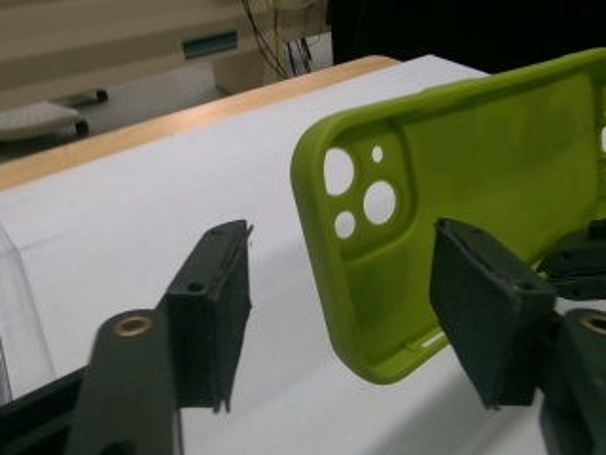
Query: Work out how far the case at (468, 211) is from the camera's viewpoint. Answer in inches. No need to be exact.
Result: Relative to the camera, the case at (468, 211) sits at a depth of 5 inches.
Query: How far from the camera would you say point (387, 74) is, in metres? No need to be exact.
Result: From the viewpoint of this photo, point (387, 74) is 0.54 metres away.
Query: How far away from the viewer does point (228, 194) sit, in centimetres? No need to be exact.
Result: From the viewpoint of this photo, point (228, 194) is 34 centimetres away.
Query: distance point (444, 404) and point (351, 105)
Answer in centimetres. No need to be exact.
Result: As the crow flies, point (444, 404) to point (351, 105) is 35 centimetres.
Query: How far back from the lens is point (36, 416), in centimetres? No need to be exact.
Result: In this image, the depth of point (36, 416) is roughly 6 centimetres.
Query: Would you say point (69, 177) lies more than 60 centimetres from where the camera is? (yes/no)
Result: No
